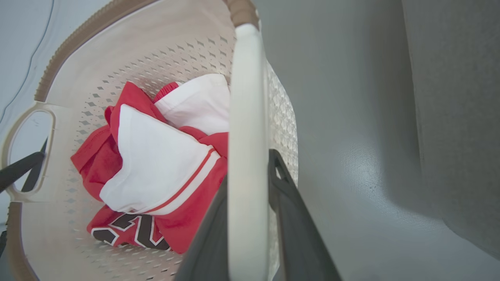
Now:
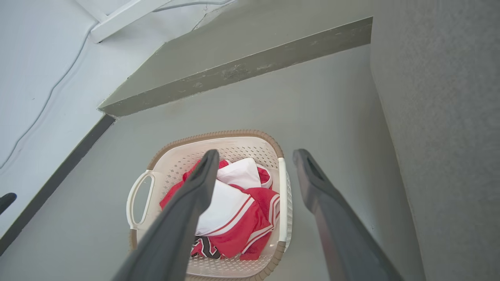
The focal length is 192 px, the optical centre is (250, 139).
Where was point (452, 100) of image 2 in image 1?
out of view
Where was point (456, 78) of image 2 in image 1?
out of view
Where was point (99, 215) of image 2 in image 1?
hidden
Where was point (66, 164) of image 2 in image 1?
hidden
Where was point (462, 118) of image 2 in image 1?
out of view
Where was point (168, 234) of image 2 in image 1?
on the gripper
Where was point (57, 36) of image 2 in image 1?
out of view
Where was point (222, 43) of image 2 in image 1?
out of view
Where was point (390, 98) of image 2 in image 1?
out of view
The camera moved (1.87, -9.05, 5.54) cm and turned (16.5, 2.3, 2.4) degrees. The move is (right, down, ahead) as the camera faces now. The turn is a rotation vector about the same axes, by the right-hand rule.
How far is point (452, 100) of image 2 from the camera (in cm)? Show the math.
Match in image 1: out of view, so can't triangulate
Estimated depth ≈ 14.2 cm
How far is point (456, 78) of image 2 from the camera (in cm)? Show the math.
Match in image 1: out of view, so can't triangulate
Estimated depth ≈ 13.7 cm
